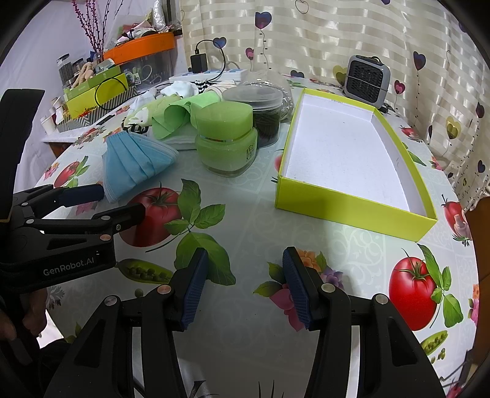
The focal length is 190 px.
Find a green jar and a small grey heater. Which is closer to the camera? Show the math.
Green jar: pixel (227, 134), depth ≈ 14.5 cm
Small grey heater: pixel (368, 78), depth ≈ 30.6 cm
Comparison: 14.5 < 30.6
Closer: green jar
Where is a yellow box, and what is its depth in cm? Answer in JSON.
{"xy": [380, 194], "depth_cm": 16.2}
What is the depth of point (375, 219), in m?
0.12
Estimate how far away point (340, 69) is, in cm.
42.3
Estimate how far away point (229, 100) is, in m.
0.18
